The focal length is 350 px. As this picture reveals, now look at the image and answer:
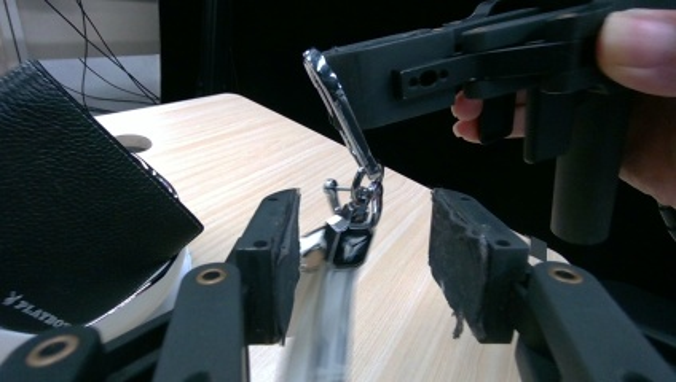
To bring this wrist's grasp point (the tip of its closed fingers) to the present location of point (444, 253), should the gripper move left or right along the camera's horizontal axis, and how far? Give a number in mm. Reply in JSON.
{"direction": "right", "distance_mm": 19}

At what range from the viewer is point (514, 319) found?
7.3 centimetres

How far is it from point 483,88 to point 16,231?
200 millimetres

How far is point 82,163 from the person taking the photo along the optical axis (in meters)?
0.161

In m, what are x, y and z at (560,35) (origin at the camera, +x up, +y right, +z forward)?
(0.044, 0.062, 0.096)

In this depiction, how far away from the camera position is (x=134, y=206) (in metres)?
0.181

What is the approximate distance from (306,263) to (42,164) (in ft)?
0.449

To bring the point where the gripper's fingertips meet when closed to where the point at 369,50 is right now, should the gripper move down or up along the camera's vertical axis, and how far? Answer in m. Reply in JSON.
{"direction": "up", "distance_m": 0.048}

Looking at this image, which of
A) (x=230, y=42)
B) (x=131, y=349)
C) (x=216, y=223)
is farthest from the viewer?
(x=230, y=42)

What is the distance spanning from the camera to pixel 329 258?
0.100 metres

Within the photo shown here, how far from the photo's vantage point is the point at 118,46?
62.61 inches

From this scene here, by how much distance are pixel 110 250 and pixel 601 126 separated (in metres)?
0.235

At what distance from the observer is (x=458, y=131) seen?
0.152m

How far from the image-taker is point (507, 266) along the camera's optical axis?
2.83 inches

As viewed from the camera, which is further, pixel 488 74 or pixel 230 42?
pixel 230 42

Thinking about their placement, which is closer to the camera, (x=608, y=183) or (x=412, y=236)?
(x=608, y=183)

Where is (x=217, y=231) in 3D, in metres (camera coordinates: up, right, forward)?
(-0.038, -0.115, 0.330)

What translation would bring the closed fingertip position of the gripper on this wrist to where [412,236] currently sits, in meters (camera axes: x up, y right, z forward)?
(-0.044, 0.074, 0.279)

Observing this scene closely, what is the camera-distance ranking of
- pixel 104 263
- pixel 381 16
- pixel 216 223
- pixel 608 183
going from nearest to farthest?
pixel 608 183 → pixel 104 263 → pixel 216 223 → pixel 381 16

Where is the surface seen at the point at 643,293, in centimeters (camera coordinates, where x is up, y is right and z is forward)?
(-10.6, 31.6, 35.5)

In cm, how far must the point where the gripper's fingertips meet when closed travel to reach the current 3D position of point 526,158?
6.5

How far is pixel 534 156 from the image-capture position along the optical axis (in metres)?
0.124

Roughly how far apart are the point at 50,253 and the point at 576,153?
0.799 ft

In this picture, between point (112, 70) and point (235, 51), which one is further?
point (112, 70)

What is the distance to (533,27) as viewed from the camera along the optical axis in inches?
3.98

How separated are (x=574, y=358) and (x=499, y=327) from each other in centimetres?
2.7

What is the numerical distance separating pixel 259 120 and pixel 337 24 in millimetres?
661
